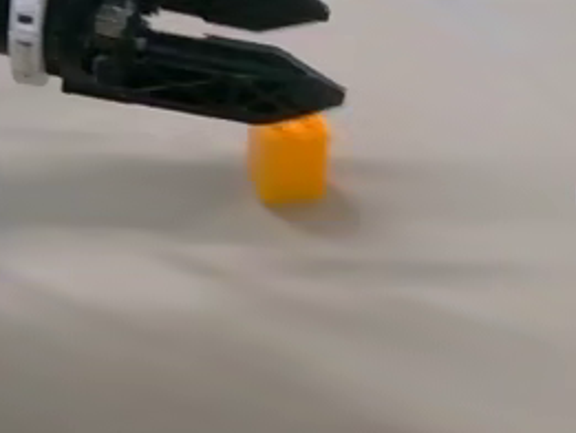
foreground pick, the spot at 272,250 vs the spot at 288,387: The spot at 288,387.
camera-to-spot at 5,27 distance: 28.7 cm.
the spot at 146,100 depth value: 29.5 cm.
